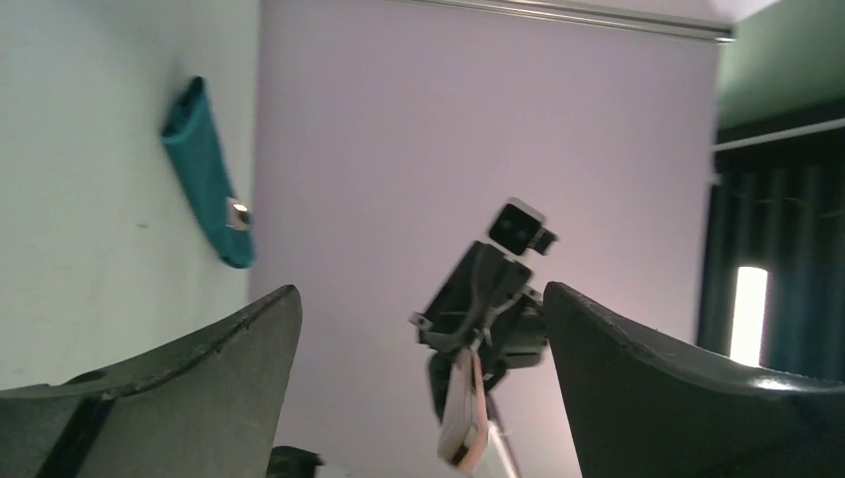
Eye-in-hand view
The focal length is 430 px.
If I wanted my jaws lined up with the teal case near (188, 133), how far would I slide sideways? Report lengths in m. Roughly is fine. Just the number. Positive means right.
-0.23
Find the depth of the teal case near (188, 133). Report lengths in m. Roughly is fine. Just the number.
0.42
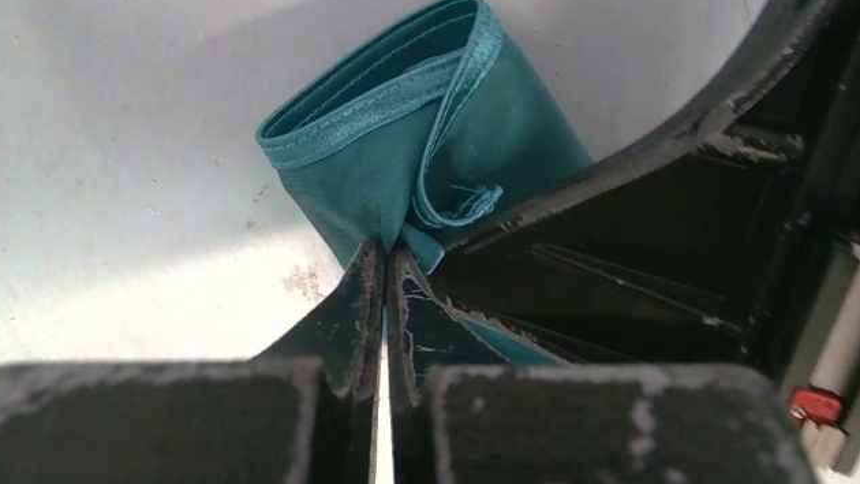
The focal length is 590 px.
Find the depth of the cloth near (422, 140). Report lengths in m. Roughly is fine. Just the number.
0.14
